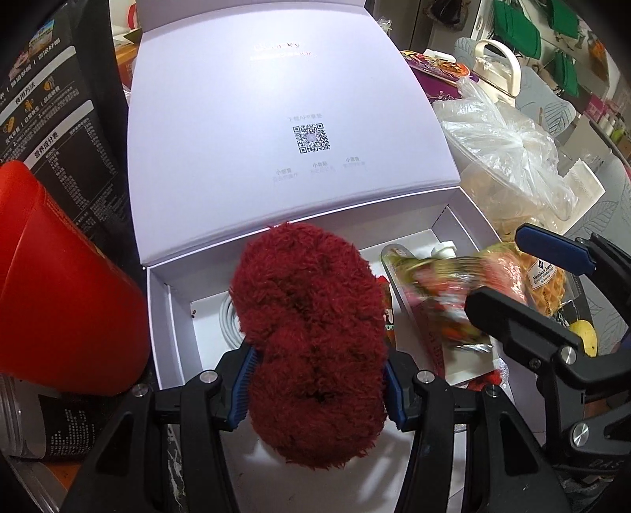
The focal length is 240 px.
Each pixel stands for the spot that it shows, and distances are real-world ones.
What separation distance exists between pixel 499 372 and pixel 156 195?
0.259 meters

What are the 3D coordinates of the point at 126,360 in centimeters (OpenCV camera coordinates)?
(-11.9, 6.0, 11.1)

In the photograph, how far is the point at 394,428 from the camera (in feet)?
0.409

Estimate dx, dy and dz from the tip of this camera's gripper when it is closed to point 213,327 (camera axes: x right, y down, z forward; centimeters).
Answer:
(-6.8, 0.6, 2.0)

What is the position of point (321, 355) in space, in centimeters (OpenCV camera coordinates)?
(0.3, 3.0, 7.9)

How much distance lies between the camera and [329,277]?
0.294 ft

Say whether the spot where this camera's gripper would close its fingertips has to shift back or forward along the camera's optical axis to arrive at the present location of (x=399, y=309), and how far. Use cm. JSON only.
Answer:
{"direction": "forward", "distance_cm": 3.2}

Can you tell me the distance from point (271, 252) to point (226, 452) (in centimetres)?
12.9

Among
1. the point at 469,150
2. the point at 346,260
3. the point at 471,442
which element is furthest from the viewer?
the point at 469,150

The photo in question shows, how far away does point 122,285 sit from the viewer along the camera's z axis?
0.118m

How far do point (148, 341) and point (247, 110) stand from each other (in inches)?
6.42

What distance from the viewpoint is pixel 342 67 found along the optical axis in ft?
0.424

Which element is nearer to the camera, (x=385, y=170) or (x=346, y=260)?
(x=346, y=260)

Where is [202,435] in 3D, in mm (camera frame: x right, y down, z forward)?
(-30, 46, 50)

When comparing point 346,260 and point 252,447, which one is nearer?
point 346,260

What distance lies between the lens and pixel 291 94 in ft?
0.401

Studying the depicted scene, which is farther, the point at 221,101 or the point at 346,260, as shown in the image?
the point at 221,101

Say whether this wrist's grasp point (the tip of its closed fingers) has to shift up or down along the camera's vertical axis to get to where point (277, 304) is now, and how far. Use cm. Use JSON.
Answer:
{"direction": "up", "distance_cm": 2.1}

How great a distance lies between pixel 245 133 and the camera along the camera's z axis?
11.7cm

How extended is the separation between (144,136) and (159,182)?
0.122 ft

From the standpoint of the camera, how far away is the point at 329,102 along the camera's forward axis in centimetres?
12.7

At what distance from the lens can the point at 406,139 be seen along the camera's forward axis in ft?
0.458

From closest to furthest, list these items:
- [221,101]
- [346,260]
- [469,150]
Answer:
[346,260]
[221,101]
[469,150]

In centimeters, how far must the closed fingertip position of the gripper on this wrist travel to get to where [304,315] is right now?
4.8

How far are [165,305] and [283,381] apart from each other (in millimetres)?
85

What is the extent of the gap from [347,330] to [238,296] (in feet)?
0.153

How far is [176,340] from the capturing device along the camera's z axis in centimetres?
11.6
